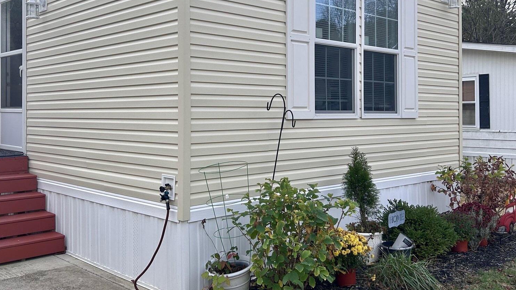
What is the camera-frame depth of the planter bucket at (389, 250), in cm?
500.0
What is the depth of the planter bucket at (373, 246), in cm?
500.0
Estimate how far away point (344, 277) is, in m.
4.434
